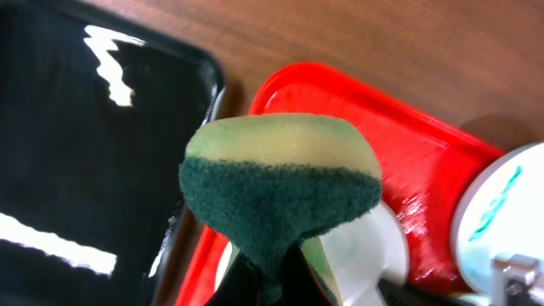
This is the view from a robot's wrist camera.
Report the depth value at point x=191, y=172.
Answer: 7.2 centimeters
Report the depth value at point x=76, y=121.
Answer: 21.7 centimeters
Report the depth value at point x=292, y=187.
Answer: 7.0 centimeters
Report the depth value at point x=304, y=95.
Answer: 24.5 centimeters
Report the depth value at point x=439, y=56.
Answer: 26.6 centimeters
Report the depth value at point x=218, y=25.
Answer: 22.7 centimeters
